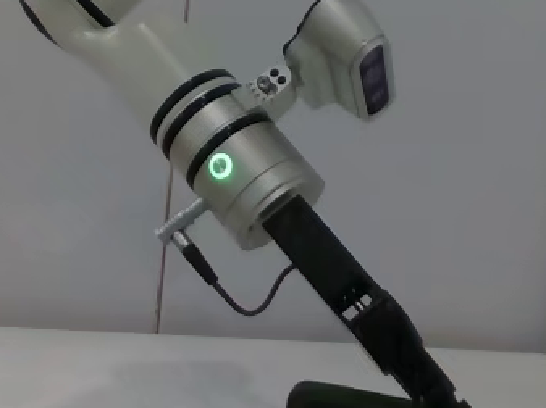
(1) i need the depth for the spot at [495, 315]
Solution: 90.2 cm
(2) i need the depth for the spot at [60, 126]
Solution: 76.9 cm
(3) i need the depth for the spot at [348, 121]
Solution: 82.0 cm
(4) i need the depth for the spot at [154, 165]
Solution: 79.5 cm
(5) i need the depth for the spot at [128, 234]
Solution: 80.3 cm
